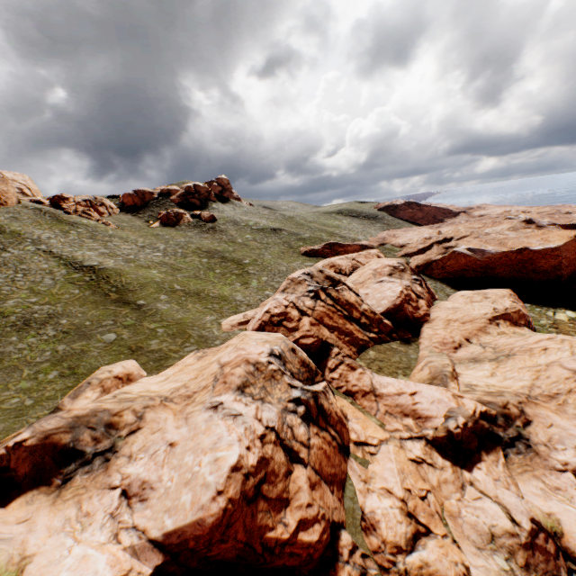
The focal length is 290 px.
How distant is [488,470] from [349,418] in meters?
9.41

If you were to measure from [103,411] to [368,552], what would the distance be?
17.5 m

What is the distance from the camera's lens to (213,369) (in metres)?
21.2

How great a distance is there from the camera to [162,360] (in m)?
26.9

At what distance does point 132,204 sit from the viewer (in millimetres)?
71688

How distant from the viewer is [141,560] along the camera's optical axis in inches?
470

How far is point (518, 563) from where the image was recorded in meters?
15.0

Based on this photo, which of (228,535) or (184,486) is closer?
(228,535)

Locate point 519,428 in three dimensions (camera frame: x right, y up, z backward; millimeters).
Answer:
(17301, -10515, -21500)

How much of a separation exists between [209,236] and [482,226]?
6800 centimetres

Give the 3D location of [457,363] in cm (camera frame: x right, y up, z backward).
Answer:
(1788, -792, -3036)

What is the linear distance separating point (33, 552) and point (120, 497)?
130 inches

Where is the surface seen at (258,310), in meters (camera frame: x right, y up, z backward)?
(-3.70, -2.79, -36.47)

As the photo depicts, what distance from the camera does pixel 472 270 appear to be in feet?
173

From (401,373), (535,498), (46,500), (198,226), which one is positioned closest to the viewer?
(46,500)

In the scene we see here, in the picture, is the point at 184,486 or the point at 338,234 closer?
the point at 184,486

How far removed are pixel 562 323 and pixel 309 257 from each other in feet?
133

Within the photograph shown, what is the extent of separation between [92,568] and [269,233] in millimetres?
61244

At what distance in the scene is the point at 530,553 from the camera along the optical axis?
606 inches

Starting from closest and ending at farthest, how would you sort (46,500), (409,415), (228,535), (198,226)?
1. (228,535)
2. (46,500)
3. (409,415)
4. (198,226)

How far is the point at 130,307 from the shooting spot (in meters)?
33.0

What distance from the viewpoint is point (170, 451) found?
1577 cm

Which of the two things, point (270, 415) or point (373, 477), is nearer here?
point (270, 415)
